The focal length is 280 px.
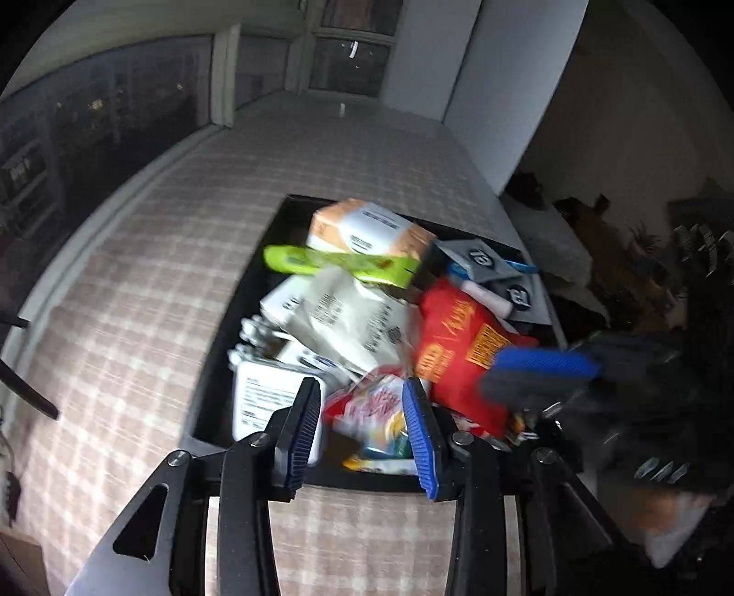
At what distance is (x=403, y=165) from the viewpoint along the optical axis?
1.935 ft

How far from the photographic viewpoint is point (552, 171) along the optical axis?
169.0 cm

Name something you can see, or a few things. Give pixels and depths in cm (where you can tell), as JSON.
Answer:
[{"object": "white box", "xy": [265, 399], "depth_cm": 17.9}, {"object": "green packet", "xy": [339, 263]}, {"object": "white pouch", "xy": [347, 317], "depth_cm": 19.7}, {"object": "black tray", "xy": [237, 317], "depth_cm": 22.1}, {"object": "orange-white bag", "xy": [367, 227], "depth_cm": 25.5}, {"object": "checked tablecloth", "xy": [138, 298], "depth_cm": 25.0}]

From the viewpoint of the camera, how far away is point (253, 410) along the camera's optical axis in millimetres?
179

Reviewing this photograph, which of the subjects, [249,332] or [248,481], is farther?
[249,332]

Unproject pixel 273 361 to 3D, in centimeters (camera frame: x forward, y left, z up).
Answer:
(18.5, 6.2, -3.4)

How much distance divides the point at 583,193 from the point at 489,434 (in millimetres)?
2622

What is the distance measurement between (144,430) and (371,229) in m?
0.280

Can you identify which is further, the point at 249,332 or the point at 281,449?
the point at 249,332

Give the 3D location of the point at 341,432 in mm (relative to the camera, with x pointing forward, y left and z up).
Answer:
(178, 14, -81)

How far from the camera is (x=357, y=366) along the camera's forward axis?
18.3cm

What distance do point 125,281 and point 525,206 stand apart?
134.7 cm

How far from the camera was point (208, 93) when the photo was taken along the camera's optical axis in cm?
49.1

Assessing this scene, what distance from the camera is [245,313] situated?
0.232m

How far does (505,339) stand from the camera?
197mm

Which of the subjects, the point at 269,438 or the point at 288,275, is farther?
the point at 288,275

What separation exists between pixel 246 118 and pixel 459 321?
86.8 cm

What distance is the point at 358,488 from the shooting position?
15.9cm
